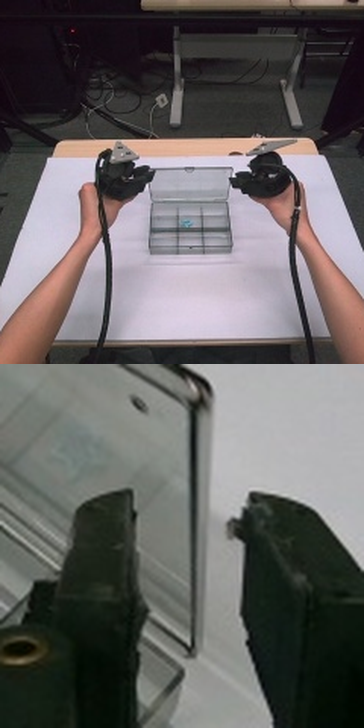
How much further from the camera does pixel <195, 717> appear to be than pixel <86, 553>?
0.152 m
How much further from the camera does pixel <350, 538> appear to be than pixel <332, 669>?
0.197 m
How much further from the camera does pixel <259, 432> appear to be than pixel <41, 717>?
0.239 m
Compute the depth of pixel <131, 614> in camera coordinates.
0.076 m
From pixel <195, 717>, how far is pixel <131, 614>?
0.169 m
